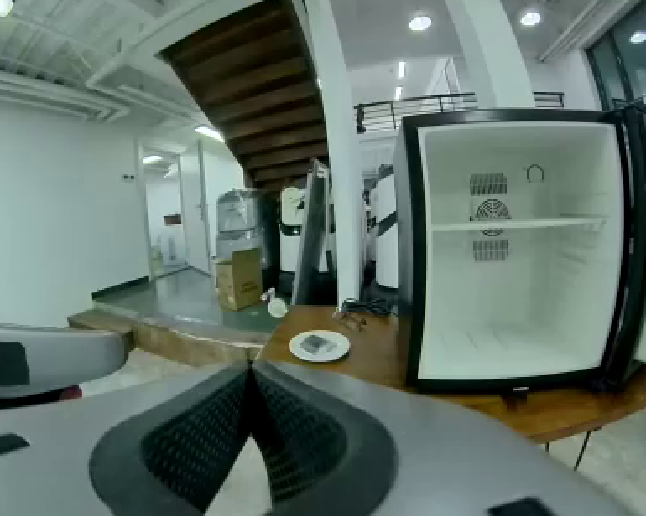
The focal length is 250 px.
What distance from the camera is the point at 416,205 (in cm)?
55.1

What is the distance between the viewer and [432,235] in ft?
1.867

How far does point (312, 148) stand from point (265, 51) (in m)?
1.444

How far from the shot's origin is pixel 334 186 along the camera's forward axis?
1671 millimetres

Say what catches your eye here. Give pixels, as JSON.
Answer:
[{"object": "small fridge", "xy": [526, 253]}, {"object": "small plate", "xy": [319, 345]}]

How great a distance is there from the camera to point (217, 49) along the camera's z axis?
2.012 m

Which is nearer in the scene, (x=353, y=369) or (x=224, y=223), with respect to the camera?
(x=353, y=369)

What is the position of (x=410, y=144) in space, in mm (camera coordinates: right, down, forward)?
(196, -236, 527)

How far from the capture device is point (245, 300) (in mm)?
2462

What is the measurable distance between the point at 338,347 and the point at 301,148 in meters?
3.204

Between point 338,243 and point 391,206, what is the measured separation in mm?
510

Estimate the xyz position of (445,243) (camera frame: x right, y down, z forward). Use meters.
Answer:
(0.277, -0.029, 0.579)

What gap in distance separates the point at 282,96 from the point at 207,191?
198.3 centimetres

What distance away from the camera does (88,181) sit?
2.415 m

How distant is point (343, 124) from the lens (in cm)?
161.8

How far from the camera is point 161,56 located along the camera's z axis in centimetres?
186.3

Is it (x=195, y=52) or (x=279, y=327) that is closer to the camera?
(x=279, y=327)

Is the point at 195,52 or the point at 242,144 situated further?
the point at 242,144
